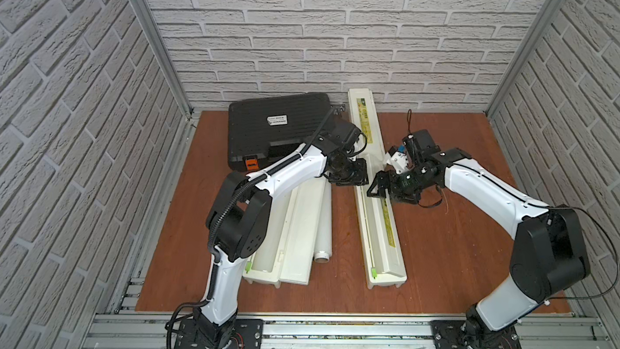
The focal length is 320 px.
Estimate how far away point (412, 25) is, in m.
1.00
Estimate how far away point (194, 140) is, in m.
1.14
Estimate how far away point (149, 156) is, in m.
1.01
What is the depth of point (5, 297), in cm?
55.5
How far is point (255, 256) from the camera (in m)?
0.81
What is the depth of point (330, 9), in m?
0.97
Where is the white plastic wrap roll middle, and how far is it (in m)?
(324, 249), 0.848 m
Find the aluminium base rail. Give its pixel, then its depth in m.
(297, 346), 0.744 m
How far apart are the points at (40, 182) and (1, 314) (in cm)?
23.0
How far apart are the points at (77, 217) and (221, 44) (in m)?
0.64
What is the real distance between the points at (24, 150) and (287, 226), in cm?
56.6
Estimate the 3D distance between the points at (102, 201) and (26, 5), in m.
0.45
